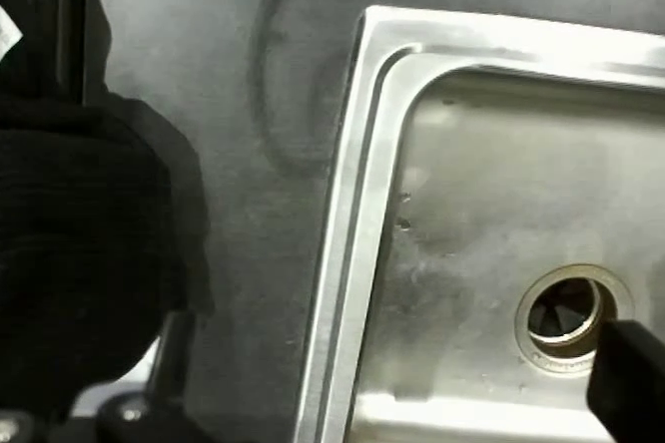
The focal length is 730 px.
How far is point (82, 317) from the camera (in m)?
0.38
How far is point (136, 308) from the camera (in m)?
0.43
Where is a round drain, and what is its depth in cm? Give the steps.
Pixel: (574, 299)
Edges: (533, 363), (603, 269)
Size in pixels = √((603 - 533)² + (363 - 269)²) = 117 px
True size ≈ 11.5 cm
Depth = focal length · true size / size in pixels = 730 · 11.5 / 117 = 71.8 cm
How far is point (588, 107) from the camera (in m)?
0.64
